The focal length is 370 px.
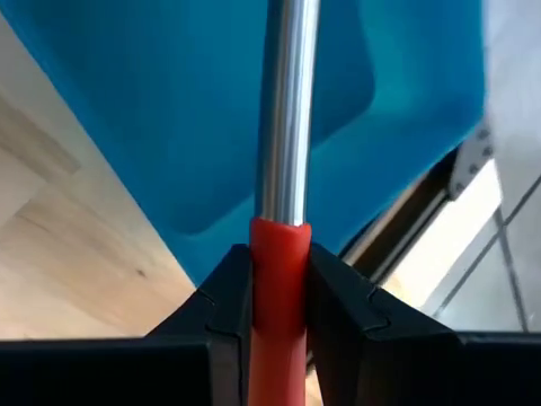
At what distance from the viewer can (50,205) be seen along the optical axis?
6.29 inches

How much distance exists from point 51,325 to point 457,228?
35.4 cm

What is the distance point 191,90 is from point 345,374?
151 millimetres

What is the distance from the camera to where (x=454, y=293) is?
236.4cm

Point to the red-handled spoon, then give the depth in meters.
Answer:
[285,124], 0.090 meters

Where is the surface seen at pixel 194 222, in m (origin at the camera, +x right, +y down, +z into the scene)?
(-0.043, 0.011, 0.205)

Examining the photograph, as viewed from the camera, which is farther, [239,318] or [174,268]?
[174,268]

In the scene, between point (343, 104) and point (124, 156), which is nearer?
point (124, 156)

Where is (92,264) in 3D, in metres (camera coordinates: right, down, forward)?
(-0.090, 0.031, 0.179)

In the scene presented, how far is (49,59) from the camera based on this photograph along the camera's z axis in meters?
0.143

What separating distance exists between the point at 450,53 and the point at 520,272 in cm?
322.4

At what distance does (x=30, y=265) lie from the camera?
6.39 inches

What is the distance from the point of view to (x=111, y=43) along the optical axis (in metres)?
0.154

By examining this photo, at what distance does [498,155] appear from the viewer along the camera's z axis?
2.159 m

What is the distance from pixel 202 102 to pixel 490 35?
2074 mm

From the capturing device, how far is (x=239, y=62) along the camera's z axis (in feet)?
0.623

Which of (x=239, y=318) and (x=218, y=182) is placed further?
(x=218, y=182)

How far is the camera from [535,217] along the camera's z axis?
271.0 centimetres
